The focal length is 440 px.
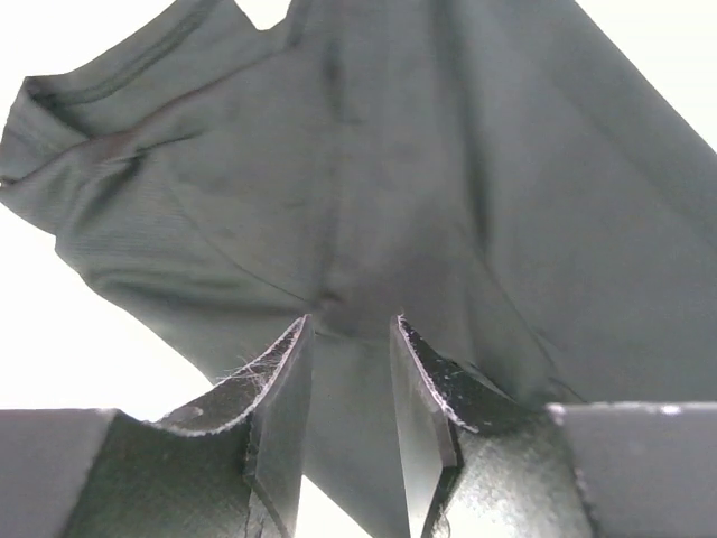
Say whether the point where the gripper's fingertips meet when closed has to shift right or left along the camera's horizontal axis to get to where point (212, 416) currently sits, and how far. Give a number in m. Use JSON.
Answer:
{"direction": "left", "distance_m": 0.022}

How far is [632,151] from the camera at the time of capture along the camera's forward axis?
18.8 cm

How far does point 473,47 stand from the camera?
18.3cm

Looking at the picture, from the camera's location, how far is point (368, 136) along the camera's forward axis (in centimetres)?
18.5

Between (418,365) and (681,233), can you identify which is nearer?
(418,365)

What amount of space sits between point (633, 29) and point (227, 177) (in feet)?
0.60

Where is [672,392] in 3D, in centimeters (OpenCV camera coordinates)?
(14.5, 5.6, 19.8)

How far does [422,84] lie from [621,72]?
0.09 m

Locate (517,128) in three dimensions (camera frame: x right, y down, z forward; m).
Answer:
(0.068, -0.060, 0.186)

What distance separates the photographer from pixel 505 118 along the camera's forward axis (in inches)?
7.30

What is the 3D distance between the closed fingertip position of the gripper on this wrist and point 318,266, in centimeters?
4.8

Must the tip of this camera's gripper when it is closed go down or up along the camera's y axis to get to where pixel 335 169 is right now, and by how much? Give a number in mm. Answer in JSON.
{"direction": "up", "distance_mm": 63}

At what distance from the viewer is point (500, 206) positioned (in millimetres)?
188

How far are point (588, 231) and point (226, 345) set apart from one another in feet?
0.54

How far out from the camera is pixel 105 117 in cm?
18.1

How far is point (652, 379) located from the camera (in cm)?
19.7

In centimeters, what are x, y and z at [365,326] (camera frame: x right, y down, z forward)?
(0.4, 2.5, 19.2)

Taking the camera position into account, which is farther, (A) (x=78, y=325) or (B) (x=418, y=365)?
(A) (x=78, y=325)

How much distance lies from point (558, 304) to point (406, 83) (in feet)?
0.38

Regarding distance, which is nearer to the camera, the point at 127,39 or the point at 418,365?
the point at 418,365

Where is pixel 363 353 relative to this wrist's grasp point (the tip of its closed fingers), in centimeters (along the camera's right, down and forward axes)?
(0.5, 1.6, 4.4)

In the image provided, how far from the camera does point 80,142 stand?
7.15 inches

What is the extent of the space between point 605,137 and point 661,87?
3.2 centimetres

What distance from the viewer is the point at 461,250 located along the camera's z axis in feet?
0.62

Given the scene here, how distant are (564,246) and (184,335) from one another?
0.17 m
